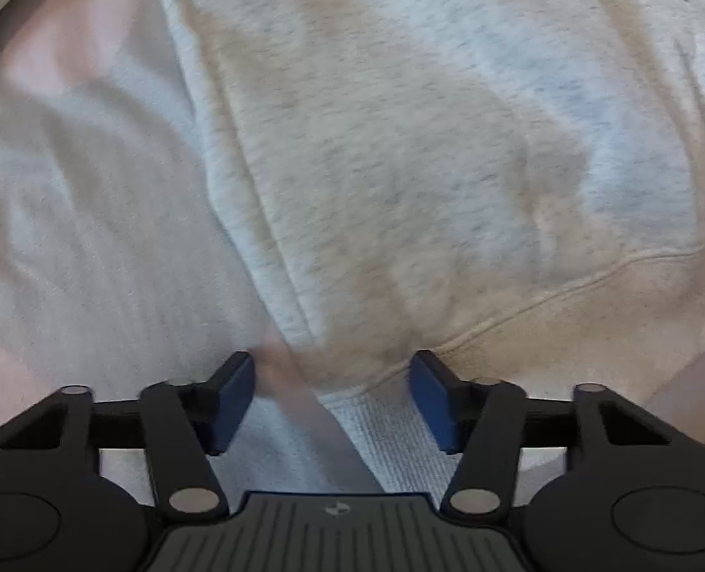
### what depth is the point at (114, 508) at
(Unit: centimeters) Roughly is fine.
~6 centimeters

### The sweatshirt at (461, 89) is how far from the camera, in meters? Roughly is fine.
~0.15 meters

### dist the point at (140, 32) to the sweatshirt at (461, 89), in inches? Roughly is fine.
~5 inches

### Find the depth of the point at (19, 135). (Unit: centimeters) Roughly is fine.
~14 centimeters

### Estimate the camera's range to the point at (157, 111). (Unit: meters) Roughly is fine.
~0.15 meters

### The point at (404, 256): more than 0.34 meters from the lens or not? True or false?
false

